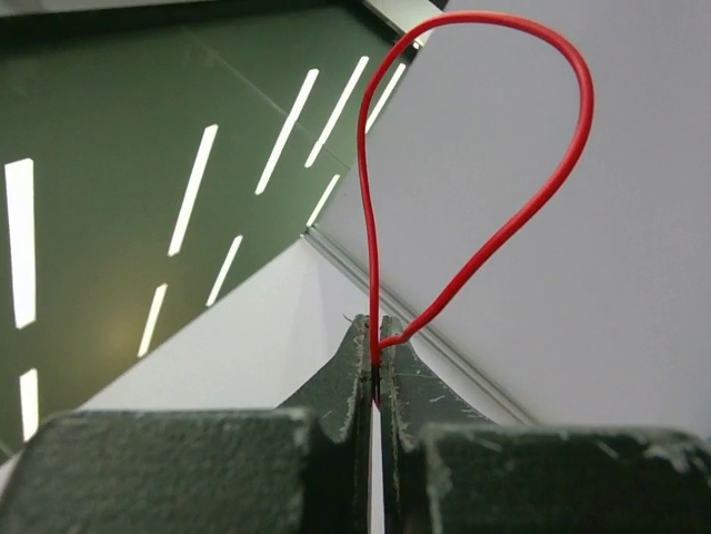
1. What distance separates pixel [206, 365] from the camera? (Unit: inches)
roughly 31.9 in
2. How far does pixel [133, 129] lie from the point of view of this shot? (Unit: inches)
roughly 51.0 in
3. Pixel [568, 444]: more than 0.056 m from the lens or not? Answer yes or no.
no
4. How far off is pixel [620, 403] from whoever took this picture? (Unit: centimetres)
roughly 91.8 cm
